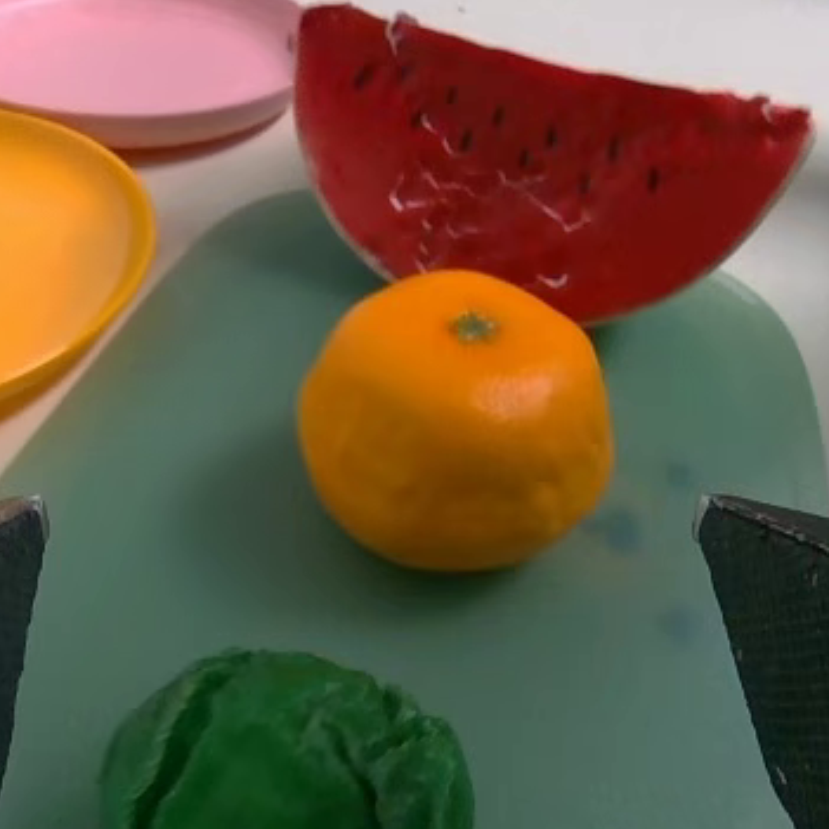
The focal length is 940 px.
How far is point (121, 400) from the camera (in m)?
0.264
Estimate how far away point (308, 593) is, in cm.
21.5
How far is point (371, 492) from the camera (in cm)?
20.2
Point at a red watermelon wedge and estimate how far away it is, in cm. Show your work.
Pixel: (596, 190)
Edges: (299, 126), (751, 228)
Apparent size = sqrt((751 - 299)^2 + (228 - 126)^2) = 463 px
Actual size ≈ 13.8 cm
Distance from the camera = focal length * actual size / apparent size = 940 * 13.8 / 463 = 28.0 cm
